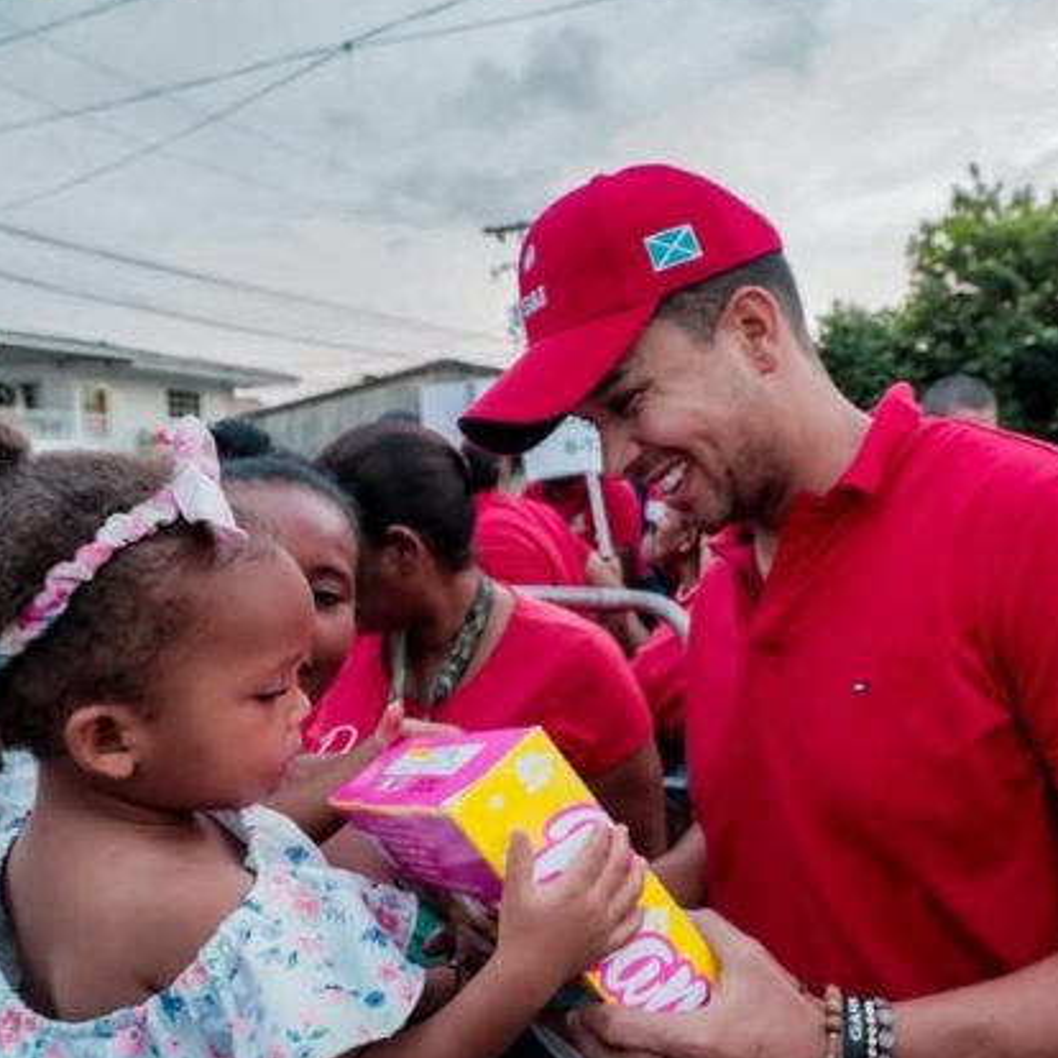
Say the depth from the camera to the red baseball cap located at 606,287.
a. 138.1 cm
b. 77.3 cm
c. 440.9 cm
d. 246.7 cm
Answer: b
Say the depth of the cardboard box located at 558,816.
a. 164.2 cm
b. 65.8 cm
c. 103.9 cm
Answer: b
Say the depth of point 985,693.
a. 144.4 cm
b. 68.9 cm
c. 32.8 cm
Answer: b
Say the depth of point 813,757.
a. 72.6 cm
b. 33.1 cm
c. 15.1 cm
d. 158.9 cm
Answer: a
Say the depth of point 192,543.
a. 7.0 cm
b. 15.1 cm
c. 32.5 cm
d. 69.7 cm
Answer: d
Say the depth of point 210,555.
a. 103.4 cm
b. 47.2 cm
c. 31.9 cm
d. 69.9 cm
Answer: d
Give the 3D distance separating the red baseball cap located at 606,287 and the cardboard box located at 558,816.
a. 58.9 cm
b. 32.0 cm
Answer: b
